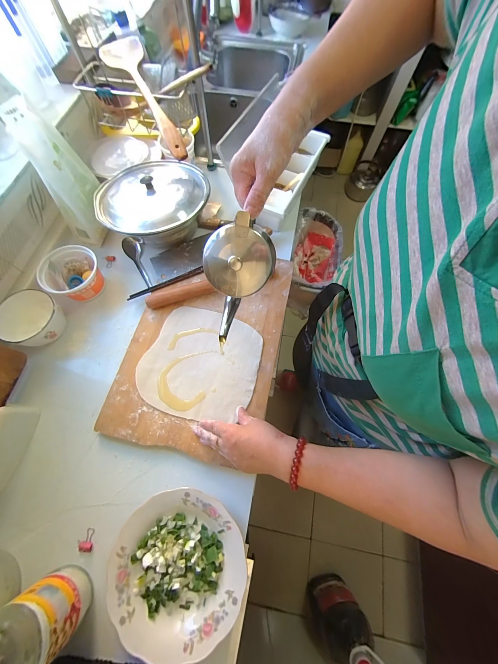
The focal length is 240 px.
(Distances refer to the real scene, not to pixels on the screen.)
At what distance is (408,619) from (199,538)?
1.19 metres

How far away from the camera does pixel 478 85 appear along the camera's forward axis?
169 millimetres

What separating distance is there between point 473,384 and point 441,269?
0.08 m

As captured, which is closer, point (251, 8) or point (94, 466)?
point (94, 466)

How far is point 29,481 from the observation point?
0.42m

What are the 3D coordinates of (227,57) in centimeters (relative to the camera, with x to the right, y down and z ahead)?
(-9.7, -123.7, 109.6)

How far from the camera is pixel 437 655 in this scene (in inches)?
33.19

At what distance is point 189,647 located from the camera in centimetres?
32.7

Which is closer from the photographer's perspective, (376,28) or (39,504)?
(376,28)

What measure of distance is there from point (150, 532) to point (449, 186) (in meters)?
0.56

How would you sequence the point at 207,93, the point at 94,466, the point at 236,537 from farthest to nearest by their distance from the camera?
the point at 207,93, the point at 94,466, the point at 236,537

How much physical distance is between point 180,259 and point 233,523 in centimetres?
53.2

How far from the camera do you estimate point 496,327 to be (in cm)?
15.8

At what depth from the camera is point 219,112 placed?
941mm

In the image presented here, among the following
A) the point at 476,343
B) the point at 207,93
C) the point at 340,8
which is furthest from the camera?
the point at 340,8

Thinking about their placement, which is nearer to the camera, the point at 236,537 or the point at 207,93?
the point at 236,537

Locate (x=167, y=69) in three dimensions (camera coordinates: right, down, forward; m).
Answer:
(-0.178, -0.570, 0.529)

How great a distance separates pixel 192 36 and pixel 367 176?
4.734 ft

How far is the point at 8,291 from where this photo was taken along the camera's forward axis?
0.50m

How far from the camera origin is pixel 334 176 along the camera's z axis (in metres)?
1.87

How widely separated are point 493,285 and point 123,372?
1.731 feet

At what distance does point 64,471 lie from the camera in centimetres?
42.7

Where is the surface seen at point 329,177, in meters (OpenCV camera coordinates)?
(0.620, -1.186, 1.870)
